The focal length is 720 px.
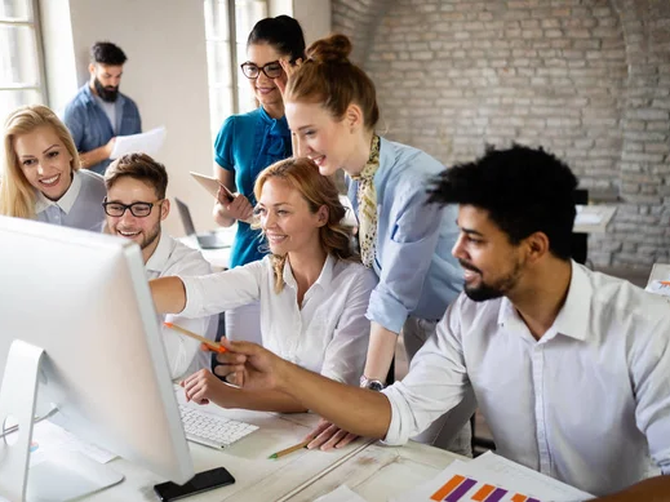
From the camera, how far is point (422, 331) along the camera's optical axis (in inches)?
79.8

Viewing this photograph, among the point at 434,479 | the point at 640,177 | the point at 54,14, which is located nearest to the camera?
the point at 434,479

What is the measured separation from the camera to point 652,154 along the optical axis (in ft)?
19.1

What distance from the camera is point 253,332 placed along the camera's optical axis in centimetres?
228

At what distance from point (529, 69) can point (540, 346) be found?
535 cm

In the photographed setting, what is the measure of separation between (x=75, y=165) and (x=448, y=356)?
1576 mm

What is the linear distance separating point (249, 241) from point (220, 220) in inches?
5.1

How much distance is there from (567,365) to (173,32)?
4248 mm

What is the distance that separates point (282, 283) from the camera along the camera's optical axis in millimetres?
1975

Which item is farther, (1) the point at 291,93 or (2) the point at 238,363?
(1) the point at 291,93

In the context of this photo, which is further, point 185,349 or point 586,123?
point 586,123

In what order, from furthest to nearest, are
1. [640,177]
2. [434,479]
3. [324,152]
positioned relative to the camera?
[640,177] → [324,152] → [434,479]

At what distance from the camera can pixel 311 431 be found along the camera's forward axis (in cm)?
149

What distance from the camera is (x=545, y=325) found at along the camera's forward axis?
53.6 inches

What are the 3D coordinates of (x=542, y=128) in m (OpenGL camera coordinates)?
(1.81, 1.07, -6.27)

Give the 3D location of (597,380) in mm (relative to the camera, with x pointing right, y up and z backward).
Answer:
(480, -237, -1320)

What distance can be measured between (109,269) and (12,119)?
1.65 meters

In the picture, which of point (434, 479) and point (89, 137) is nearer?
point (434, 479)

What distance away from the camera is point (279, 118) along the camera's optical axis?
2518 millimetres

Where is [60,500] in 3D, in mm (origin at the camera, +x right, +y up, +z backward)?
(-479, -434, -1238)

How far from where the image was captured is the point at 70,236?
976mm

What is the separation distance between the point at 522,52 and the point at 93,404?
19.2 ft

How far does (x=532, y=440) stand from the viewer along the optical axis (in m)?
1.43
